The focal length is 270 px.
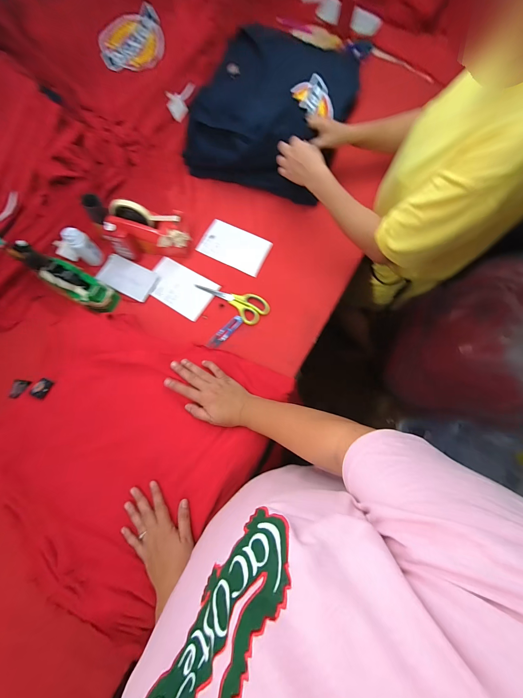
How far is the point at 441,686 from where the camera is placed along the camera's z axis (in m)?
0.121

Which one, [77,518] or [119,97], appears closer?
[77,518]

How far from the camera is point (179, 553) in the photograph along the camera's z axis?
0.471 metres

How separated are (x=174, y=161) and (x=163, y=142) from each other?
99 millimetres

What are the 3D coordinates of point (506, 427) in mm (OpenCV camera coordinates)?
(846, 272, 936)

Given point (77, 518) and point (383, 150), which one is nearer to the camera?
point (77, 518)

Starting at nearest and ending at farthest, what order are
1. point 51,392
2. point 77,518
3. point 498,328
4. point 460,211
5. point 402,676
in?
point 402,676 < point 460,211 < point 77,518 < point 51,392 < point 498,328

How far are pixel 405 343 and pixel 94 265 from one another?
118.2 cm

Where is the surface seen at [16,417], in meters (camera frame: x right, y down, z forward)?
(-0.483, 0.136, 0.534)

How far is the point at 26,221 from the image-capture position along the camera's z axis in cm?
62.7

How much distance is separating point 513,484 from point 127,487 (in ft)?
4.111

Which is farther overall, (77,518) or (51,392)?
(51,392)

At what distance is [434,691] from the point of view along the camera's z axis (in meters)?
0.121

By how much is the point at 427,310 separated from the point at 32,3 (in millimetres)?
1473

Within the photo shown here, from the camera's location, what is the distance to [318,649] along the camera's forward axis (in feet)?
0.489

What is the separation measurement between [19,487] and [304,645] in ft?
2.030

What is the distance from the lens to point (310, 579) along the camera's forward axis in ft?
0.580

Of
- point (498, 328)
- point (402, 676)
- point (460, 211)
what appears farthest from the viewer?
point (498, 328)

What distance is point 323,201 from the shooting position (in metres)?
0.609

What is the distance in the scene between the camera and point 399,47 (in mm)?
909

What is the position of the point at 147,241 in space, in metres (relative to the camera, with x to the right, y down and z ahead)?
(-0.273, -0.256, 0.647)

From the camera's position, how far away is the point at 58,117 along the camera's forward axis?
1.931 ft

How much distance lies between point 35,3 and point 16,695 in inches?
66.71
